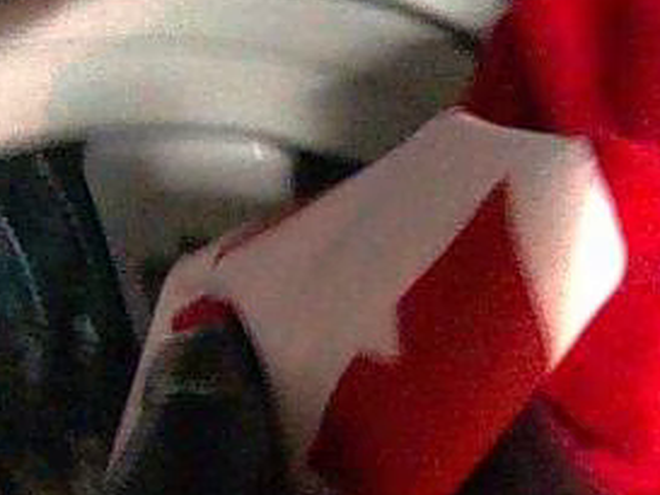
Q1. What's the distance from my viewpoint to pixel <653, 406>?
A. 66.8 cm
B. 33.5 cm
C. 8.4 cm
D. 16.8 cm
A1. C. 8.4 cm

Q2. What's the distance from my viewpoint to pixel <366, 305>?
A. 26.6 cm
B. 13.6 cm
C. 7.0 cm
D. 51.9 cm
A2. C. 7.0 cm

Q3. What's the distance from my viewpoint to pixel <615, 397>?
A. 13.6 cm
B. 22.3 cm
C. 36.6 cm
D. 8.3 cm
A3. D. 8.3 cm

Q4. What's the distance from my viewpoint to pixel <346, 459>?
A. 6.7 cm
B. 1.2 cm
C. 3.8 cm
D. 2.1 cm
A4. A. 6.7 cm

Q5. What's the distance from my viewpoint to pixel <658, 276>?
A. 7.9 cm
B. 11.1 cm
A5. A. 7.9 cm

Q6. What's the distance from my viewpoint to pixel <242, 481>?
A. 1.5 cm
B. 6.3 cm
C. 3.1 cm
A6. B. 6.3 cm

